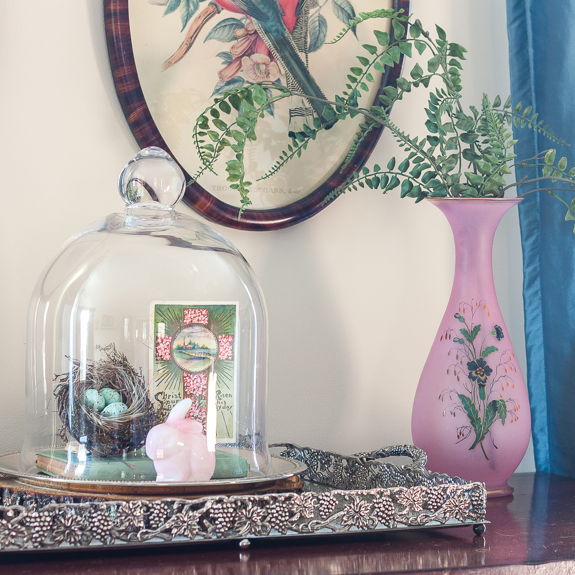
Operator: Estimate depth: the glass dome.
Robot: 93.8 centimeters
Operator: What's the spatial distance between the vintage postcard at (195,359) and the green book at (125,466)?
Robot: 11.9 centimeters
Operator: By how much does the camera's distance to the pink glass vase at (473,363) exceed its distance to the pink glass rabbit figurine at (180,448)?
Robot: 21.7 centimeters
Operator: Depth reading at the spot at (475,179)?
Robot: 113.0 centimeters
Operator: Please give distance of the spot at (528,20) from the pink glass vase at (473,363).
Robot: 48.9 centimeters
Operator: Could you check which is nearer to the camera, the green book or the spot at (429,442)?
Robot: The green book
